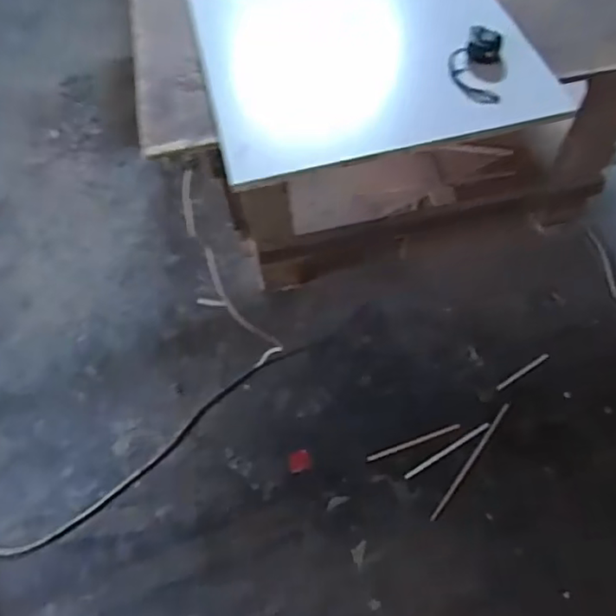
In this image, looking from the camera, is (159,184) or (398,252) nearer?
(398,252)

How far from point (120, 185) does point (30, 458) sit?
3.101ft

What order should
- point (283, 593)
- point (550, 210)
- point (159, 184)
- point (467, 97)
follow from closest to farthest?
point (467, 97) < point (283, 593) < point (550, 210) < point (159, 184)

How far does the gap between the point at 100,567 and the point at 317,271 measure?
0.96 meters

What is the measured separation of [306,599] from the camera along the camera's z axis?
1.29 meters

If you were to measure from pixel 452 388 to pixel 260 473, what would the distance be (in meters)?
0.56

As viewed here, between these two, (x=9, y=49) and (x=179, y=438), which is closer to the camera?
(x=179, y=438)

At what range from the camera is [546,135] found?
1609mm

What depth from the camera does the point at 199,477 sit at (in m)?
1.46

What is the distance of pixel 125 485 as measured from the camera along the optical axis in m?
1.47

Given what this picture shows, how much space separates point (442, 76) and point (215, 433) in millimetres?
982

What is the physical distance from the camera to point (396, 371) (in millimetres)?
1674

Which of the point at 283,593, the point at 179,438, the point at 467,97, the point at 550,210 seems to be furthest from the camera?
the point at 550,210

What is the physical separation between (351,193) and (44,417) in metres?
1.17

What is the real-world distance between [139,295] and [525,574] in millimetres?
1328

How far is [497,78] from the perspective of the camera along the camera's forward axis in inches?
37.69

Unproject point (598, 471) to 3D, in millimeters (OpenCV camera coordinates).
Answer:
(746, 421, 1505)

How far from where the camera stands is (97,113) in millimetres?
2037

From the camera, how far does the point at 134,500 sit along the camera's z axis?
1448 mm

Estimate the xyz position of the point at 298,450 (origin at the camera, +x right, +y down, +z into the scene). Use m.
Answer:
(-0.025, 0.351, 1.444)

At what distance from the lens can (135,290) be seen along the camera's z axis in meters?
1.72

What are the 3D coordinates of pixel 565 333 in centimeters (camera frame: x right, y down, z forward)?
(69.7, 6.9, 158.7)

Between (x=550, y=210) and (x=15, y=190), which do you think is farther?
(x=15, y=190)
